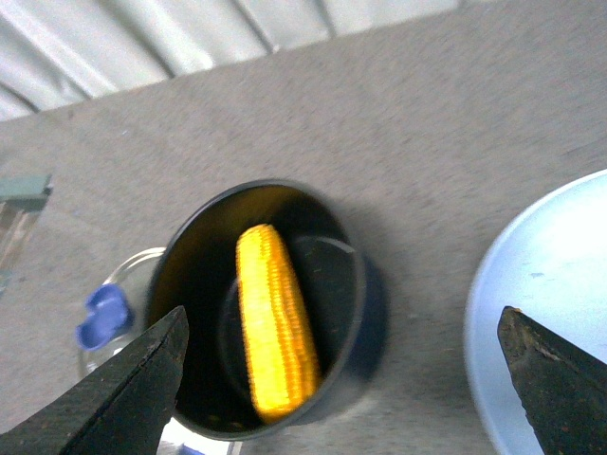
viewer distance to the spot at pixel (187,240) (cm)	29.7
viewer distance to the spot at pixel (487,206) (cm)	28.3
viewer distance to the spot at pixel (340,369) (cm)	19.6
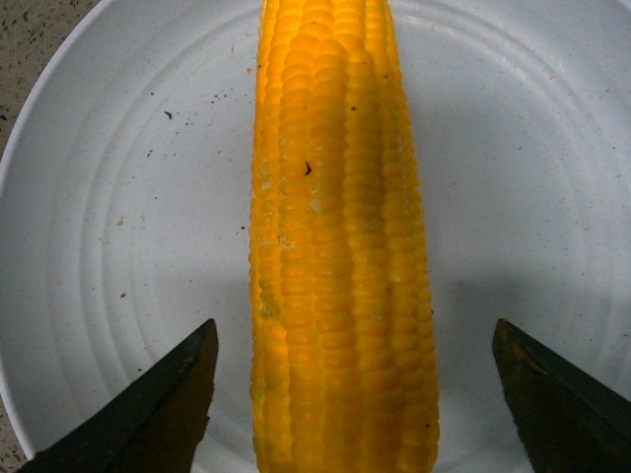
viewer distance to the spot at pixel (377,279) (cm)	8.9
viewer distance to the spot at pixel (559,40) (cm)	12.9
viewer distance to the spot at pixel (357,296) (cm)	8.8
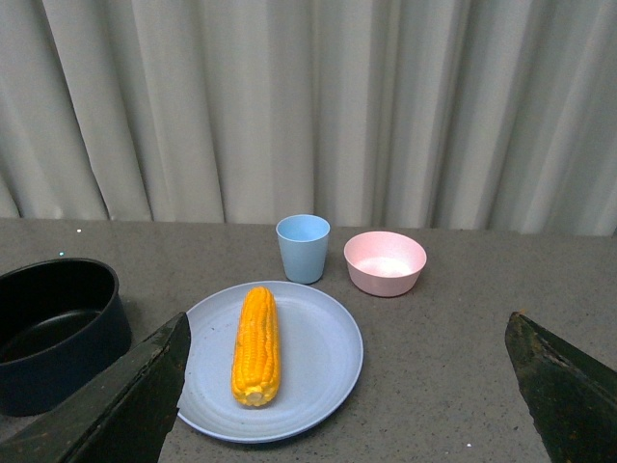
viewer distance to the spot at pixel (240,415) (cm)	38.3
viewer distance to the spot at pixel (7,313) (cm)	45.8
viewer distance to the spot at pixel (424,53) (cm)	59.6
